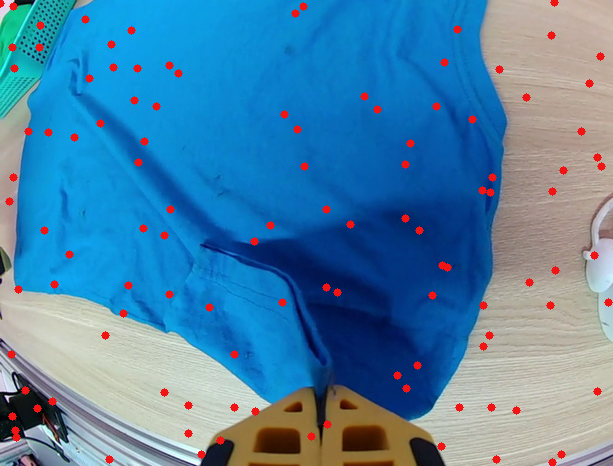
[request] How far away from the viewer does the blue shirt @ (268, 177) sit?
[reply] About 204 mm
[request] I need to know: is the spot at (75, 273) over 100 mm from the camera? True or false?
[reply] True
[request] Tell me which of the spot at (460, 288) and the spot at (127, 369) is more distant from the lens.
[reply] The spot at (127, 369)
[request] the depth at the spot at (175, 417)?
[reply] About 231 mm
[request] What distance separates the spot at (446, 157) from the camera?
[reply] About 176 mm
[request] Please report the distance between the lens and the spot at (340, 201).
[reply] About 192 mm
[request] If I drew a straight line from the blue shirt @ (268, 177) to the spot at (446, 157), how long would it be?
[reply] About 113 mm
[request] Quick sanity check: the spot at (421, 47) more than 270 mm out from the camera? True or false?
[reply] False
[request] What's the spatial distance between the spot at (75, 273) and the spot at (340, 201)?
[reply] About 280 mm
